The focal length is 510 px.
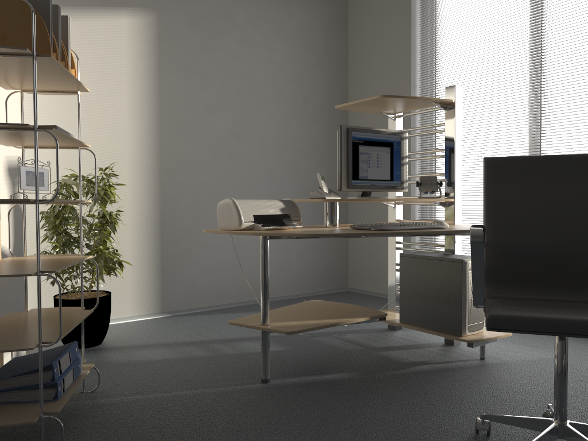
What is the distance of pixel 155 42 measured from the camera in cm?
386

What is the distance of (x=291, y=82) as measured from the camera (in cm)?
462

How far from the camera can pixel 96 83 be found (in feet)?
11.9

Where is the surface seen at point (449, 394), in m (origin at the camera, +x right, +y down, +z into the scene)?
(0.70, 0.78, 2.29)

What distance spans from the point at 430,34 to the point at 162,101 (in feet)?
7.50

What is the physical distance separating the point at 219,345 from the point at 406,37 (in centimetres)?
305

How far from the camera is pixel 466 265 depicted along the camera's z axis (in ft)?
8.97

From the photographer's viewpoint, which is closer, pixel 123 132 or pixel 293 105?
pixel 123 132

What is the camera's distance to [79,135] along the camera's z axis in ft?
7.53

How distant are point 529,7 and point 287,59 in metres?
1.99

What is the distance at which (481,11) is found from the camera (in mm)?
4037

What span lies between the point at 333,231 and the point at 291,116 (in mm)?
2446

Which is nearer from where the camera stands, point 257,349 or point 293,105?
point 257,349

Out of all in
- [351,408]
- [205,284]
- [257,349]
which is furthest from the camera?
[205,284]

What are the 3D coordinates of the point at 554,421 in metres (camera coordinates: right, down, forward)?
(0.88, 0.68, 1.72)

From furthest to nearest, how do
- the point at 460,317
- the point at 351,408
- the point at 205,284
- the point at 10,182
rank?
the point at 205,284 > the point at 460,317 > the point at 10,182 > the point at 351,408

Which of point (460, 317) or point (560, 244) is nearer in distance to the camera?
point (560, 244)

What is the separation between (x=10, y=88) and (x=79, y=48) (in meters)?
1.48

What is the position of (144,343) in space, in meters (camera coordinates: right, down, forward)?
(-0.93, 0.76, 3.16)

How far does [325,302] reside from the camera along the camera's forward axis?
2991mm

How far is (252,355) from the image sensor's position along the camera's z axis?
9.54 feet

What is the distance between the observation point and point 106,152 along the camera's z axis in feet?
12.0

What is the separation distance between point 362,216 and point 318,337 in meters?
1.87
